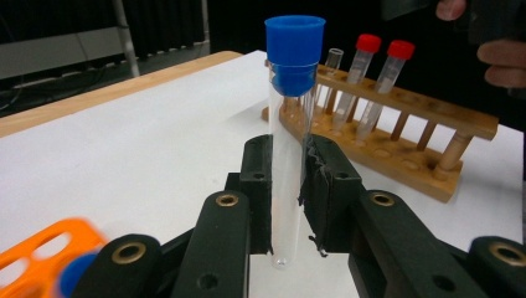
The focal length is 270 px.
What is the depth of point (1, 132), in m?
0.36
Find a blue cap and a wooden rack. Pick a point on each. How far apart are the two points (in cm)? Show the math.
Blue cap: at (294, 31), depth ≈ 6.0 cm
Wooden rack: at (422, 168), depth ≈ 29.2 cm
Gap across the image ≈ 17.3 cm
Depth gap = 29.2 − 6.0 = 23.2 cm
Total distance = √(gap across the image² + depth gap²) = √(17.3² + 23.2²) = 28.9 cm
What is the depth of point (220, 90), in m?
0.45
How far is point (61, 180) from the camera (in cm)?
26.7
